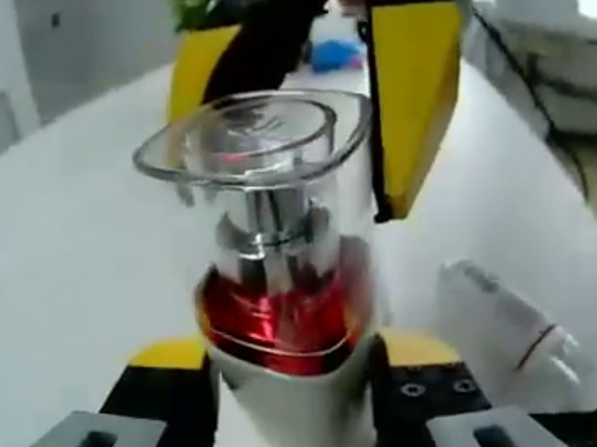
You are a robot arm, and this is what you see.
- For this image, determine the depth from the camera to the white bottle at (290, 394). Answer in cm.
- 8 centimeters.
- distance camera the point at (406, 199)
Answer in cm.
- 6 centimeters.
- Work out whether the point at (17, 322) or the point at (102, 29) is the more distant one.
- The point at (102, 29).
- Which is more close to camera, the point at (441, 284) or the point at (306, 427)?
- The point at (306, 427).
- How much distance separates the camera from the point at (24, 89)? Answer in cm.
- 188 centimeters.
